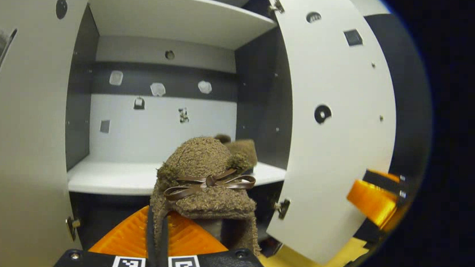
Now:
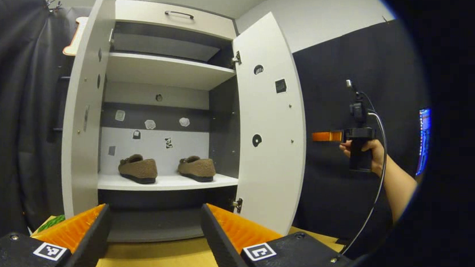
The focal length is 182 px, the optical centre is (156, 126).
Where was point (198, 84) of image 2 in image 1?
[221, 39]
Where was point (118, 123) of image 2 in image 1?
[113, 88]
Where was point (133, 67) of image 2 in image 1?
[133, 9]
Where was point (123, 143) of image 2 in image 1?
[120, 116]
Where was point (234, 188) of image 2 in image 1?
[279, 184]
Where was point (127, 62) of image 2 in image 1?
[123, 1]
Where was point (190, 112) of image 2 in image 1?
[212, 75]
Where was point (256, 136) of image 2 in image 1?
[322, 108]
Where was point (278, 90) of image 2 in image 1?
[351, 42]
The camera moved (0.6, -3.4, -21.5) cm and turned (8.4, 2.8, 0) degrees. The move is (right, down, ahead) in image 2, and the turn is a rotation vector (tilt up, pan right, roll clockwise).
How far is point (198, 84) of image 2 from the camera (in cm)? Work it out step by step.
Same point in image 1: (221, 39)
Lens distortion: too large to triangulate
Estimated depth ≈ 76.0 cm
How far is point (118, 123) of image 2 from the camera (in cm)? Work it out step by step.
Same point in image 1: (113, 88)
Lens distortion: too large to triangulate
Estimated depth ≈ 73.7 cm
